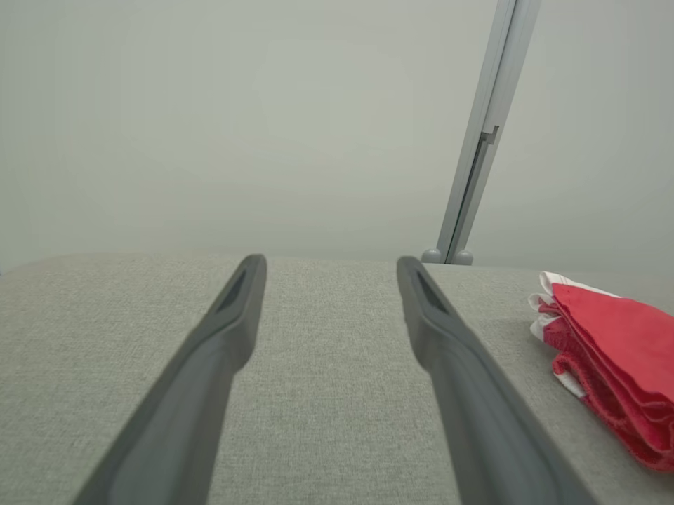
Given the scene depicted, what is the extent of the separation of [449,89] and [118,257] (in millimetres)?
567

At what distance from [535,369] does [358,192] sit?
1.516ft

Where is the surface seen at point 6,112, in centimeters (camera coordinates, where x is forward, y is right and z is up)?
(57.7, -58.3, 24.7)

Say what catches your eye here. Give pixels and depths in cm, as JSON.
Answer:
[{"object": "grey woven fabric tabletop", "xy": [33, 365], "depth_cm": 24.8}, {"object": "pale plain wall", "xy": [174, 126], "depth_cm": 59.9}]

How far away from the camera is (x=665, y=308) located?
37.6cm

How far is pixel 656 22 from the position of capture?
1.717 feet

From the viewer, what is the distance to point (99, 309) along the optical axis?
309 mm

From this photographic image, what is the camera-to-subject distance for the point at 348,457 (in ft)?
0.667

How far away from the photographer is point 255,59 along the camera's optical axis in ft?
1.802

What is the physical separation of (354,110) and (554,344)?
0.477m

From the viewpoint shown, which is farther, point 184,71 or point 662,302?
point 184,71

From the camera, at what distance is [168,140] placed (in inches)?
24.04

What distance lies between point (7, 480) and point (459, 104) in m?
0.688

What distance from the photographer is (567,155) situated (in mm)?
637

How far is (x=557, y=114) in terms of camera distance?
0.601 m

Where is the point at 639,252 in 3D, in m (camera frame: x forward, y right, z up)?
(0.744, 0.684, 0.000)

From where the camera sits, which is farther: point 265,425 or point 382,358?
point 382,358

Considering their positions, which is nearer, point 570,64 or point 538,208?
point 570,64
